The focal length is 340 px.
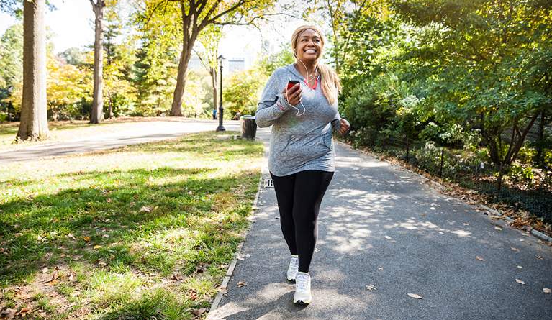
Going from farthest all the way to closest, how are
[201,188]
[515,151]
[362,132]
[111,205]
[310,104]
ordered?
[362,132] → [515,151] → [201,188] → [111,205] → [310,104]

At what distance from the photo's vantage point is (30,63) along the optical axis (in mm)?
12010

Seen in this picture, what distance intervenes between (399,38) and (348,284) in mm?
11048

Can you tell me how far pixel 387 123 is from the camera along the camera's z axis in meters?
11.9

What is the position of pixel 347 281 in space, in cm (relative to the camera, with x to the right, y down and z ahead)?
(67, 114, 320)

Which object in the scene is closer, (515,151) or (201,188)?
(201,188)

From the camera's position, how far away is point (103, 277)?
3.02 metres

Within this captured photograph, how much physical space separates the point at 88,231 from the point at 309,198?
2.98 metres

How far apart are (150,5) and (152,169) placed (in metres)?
19.7

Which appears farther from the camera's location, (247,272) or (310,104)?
(247,272)

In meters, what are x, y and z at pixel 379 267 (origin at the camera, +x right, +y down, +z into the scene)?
(1.07, 1.11, 3.50)

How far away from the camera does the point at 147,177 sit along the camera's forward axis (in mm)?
6916

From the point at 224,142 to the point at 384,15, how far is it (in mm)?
8965

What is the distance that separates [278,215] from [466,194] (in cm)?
396

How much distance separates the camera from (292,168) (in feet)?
8.63

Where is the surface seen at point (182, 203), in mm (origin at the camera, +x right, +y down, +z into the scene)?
(-1424, 669, 5236)

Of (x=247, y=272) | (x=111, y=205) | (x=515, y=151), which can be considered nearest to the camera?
(x=247, y=272)

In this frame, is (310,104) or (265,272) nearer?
(310,104)

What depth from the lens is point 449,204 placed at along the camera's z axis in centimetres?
594

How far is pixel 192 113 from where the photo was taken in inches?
1913

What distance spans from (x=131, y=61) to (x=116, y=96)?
7.14 m

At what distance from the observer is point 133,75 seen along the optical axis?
3563 cm

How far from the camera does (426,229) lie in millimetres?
4690
